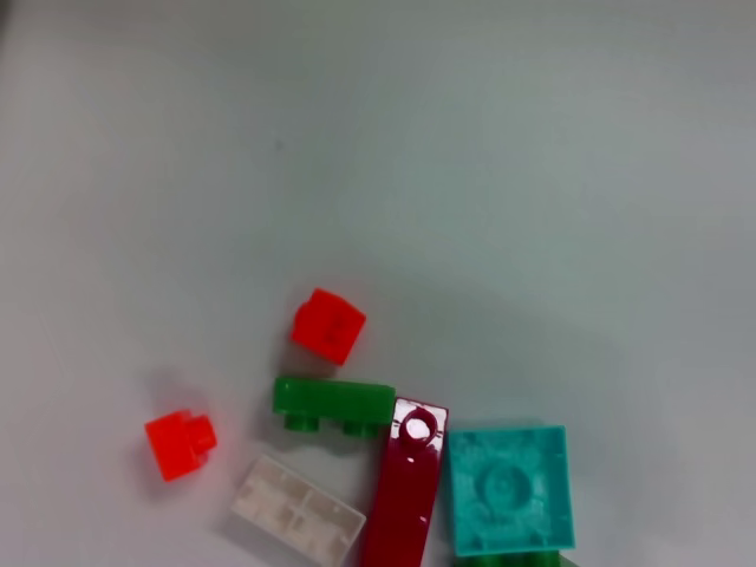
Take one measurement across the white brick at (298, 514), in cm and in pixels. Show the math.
Actual span ≈ 3.5 cm
Edges: (243, 479), (351, 547)
Span in the image = √((351 − 243)² + (547 − 479)²) = 128 px
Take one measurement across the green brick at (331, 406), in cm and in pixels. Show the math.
Actual span ≈ 3.1 cm
Edges: (273, 401), (393, 413)
Span in the image = √((393 − 273)² + (413 − 401)²) = 121 px
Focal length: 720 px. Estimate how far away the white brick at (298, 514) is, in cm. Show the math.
Depth = focal length × actual span ÷ span in the image = 720 × 3.5 ÷ 128 = 19.7 cm
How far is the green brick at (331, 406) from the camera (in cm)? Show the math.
Depth = focal length × actual span ÷ span in the image = 720 × 3.1 ÷ 121 = 18.4 cm
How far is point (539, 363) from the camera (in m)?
0.206
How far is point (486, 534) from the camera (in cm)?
18.8
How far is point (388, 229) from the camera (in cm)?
20.8
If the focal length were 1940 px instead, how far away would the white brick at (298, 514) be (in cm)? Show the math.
Depth = focal length × actual span ÷ span in the image = 1940 × 3.5 ÷ 128 = 53.0 cm
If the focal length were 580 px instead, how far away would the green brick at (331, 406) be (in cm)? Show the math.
Depth = focal length × actual span ÷ span in the image = 580 × 3.1 ÷ 121 = 14.9 cm
